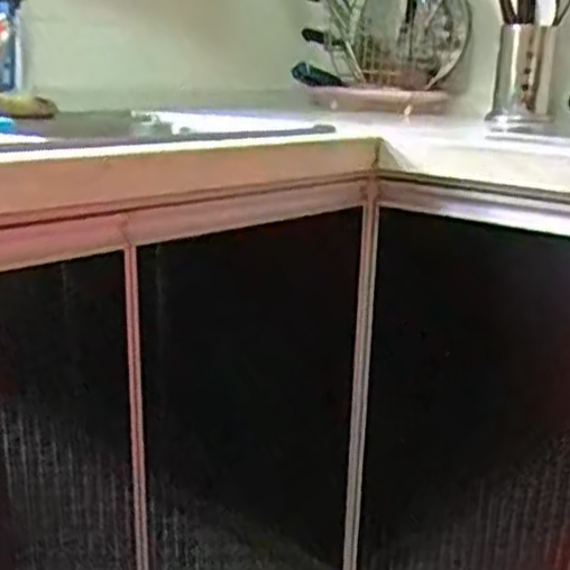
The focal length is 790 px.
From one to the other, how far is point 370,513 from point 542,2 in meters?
0.936

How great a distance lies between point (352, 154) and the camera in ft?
3.477

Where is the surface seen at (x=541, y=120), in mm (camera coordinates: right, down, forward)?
(468, -299, 1454)

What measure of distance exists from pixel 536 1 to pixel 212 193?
2.766 feet

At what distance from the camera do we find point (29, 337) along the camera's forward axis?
100.7 centimetres

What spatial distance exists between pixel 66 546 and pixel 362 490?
49.5 cm

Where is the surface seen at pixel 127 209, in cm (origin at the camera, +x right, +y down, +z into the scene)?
(-16.0, -7.6, 80.9)

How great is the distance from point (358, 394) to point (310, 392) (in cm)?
7.9

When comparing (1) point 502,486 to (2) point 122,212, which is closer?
(2) point 122,212

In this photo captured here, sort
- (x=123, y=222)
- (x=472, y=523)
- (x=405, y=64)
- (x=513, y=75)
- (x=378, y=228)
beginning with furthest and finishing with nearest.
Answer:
1. (x=405, y=64)
2. (x=513, y=75)
3. (x=472, y=523)
4. (x=378, y=228)
5. (x=123, y=222)

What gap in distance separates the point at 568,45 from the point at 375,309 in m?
0.642

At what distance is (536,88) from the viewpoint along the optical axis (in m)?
1.433

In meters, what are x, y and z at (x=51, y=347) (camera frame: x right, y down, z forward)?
(-0.310, 0.083, 1.046)

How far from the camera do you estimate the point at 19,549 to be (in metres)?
0.981

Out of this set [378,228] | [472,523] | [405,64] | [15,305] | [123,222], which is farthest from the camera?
[405,64]

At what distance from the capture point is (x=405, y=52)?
1.600m

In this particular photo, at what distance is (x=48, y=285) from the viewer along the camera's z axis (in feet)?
3.108

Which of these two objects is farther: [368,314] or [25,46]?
[25,46]

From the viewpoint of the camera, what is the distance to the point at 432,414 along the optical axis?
49.66 inches

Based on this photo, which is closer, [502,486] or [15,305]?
[15,305]

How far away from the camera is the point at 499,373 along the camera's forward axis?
122.2 cm

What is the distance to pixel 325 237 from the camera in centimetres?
114.9

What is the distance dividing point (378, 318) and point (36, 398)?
516 millimetres
